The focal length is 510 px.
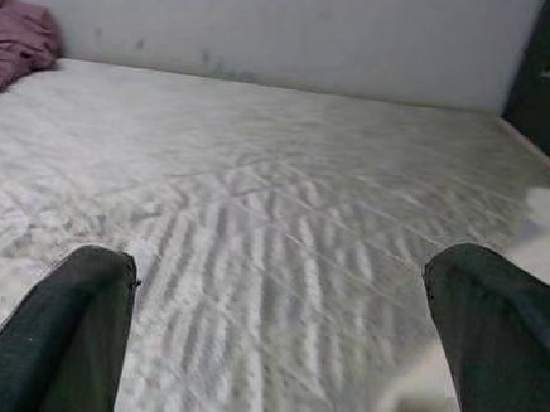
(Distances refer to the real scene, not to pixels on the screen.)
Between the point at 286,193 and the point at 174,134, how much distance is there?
302mm

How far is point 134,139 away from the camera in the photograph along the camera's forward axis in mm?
989

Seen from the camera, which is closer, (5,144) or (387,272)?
(387,272)

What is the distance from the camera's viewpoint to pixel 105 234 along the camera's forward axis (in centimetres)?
68.4

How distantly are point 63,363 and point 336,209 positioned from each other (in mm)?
791

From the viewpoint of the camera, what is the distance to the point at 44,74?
1.271 meters

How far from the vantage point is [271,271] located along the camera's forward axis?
665 millimetres

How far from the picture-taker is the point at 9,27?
1.295 m

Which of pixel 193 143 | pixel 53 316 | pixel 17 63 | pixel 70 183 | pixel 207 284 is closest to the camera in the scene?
pixel 53 316

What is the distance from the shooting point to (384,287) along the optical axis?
0.673m

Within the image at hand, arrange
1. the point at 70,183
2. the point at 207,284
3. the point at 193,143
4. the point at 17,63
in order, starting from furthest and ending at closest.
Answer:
the point at 17,63 → the point at 193,143 → the point at 70,183 → the point at 207,284

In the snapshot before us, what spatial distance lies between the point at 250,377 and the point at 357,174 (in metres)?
0.567

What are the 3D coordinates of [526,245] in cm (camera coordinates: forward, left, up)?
(56.5, -26.8, -4.3)

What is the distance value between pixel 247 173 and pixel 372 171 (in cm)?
24.9

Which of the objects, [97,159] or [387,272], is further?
[97,159]

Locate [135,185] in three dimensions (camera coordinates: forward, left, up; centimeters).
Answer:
(82.1, 22.5, 3.1)

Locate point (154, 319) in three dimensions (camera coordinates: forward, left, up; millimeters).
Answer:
(550, 132, -124)

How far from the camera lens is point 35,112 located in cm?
104.1

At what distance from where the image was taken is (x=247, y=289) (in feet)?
2.048

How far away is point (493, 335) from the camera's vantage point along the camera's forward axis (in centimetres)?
8.0

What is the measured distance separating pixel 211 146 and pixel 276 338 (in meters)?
0.537

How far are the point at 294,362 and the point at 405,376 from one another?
0.146 m

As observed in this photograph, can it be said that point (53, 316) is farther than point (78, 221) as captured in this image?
No
